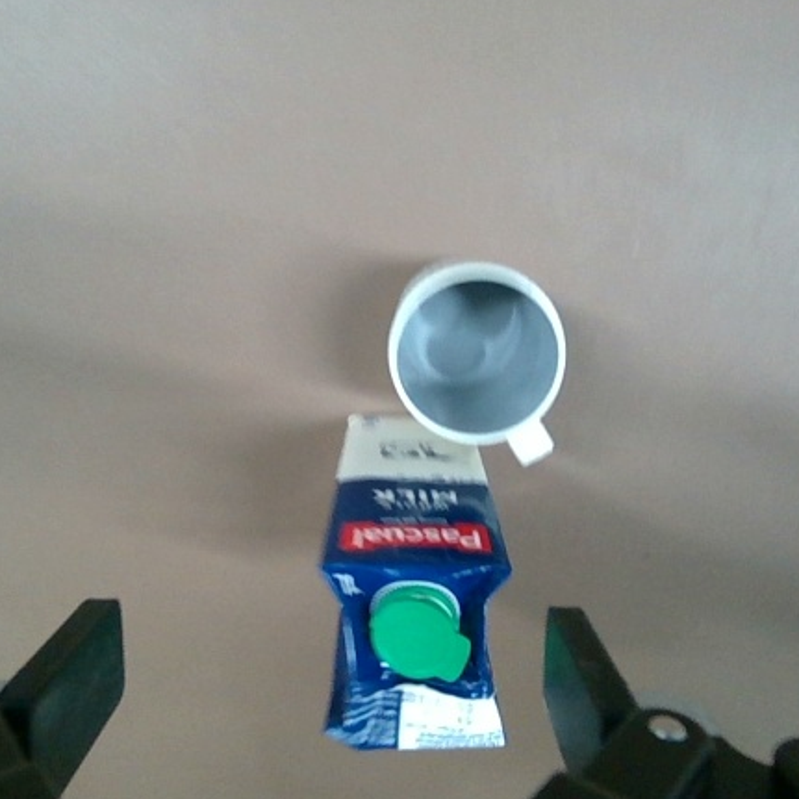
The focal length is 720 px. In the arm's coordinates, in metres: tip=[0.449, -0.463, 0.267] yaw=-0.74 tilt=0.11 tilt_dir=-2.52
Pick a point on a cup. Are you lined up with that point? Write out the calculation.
Cup: pixel (477, 351)
Going straight down, the gripper lands at: (373, 385)
Gap right in the picture ≈ 0.063 m
Gap up in the picture ≈ 0.021 m
Picture right, in the arm's axes = (cos(yaw), sin(yaw)) = (cos(-0.74), sin(-0.74)) = (0.738, -0.674)
Picture up, in the arm's axes = (-sin(yaw), cos(yaw)) = (0.674, 0.738)
Move = gap right × picture right + gap up × picture up = 0.063 × (0.738, -0.674) + 0.021 × (0.674, 0.738) = (0.061, -0.027) m
New position = tip + move = (0.449, -0.463) + (0.061, -0.027) = (0.510, -0.490) m
Distance to move = √(0.061² + (-0.027)²) = 0.067 m
Lined up (within 0.02 m)? 0.067 ≥ 0.02, so no
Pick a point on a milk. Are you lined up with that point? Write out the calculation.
Milk: pixel (414, 620)
Going straight down, the gripper lands at: (373, 385)
Gap right in the picture ≈ 0.020 m
Gap up in the picture ≈ -0.043 m
Picture right, in the arm's axes = (cos(yaw), sin(yaw)) = (cos(-0.74), sin(-0.74)) = (0.738, -0.674)
Picture up, in the arm's axes = (-sin(yaw), cos(yaw)) = (0.674, 0.738)
Move = gap right × picture right + gap up × picture up = 0.020 × (0.738, -0.674) + (-0.043) × (0.674, 0.738) = (-0.014, -0.045) m
New position = tip + move = (0.449, -0.463) + (-0.014, -0.045) = (0.435, -0.508) m
Distance to move = √((-0.014)² + (-0.045)²) = 0.047 m
Lined up (within 0.02 m)? 0.047 ≥ 0.02, so no
